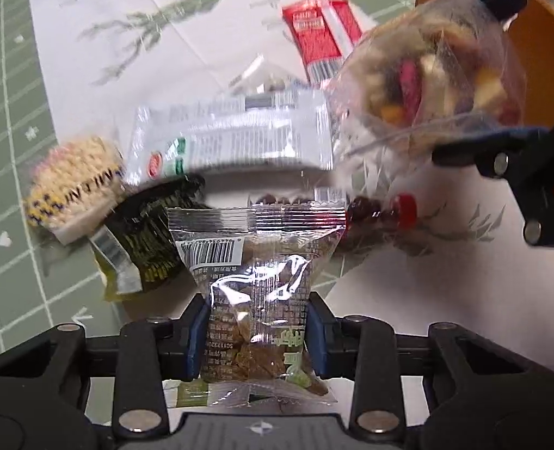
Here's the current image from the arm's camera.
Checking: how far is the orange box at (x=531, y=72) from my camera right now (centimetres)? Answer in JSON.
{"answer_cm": 19.5}
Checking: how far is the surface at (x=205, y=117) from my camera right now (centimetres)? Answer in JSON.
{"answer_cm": 25.8}
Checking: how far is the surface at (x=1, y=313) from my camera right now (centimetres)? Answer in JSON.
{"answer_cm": 24.1}
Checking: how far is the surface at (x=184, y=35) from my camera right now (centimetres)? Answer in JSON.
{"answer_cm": 33.6}
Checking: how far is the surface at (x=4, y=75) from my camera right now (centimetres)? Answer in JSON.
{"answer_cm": 35.4}
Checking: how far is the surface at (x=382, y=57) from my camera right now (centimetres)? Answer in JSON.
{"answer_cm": 14.3}
